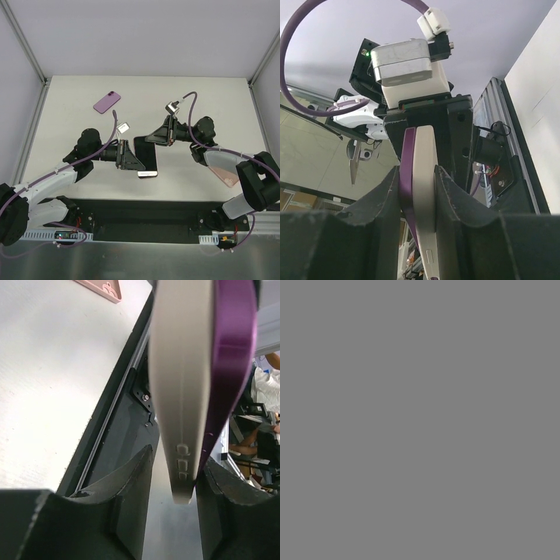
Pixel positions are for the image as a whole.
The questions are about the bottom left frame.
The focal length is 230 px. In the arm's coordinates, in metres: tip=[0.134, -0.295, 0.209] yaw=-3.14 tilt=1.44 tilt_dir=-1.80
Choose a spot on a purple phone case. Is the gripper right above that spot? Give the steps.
Purple phone case: at (234, 350)
Spot straight below the gripper: (9, 477)
Offset right in the image ≈ -0.086 m, after correcting for the viewing angle (in raw pixels, the point is right of the landing spot)
Offset up in the image ≈ -0.013 m, after correcting for the viewing angle (in raw pixels, the point is above the landing spot)
Image right, in the arm's axes = (cos(yaw), sin(yaw)) = (cos(-3.14), sin(-3.14)) = (-1.000, -0.002)
Image up, in the arm's axes = (-sin(yaw), cos(yaw)) = (0.002, -1.000)
Move = offset right × image right + offset up × image up = -0.086 × (-1.000, -0.002) + (-0.013) × (0.002, -1.000) = (0.086, 0.013) m
Goal = tip + move = (0.134, -0.295) + (0.086, 0.013) = (0.220, -0.282) m
Distance to move = √(0.086² + 0.013²) = 0.087 m
Lined up (within 0.02 m)? 0.087 ≥ 0.02, so no
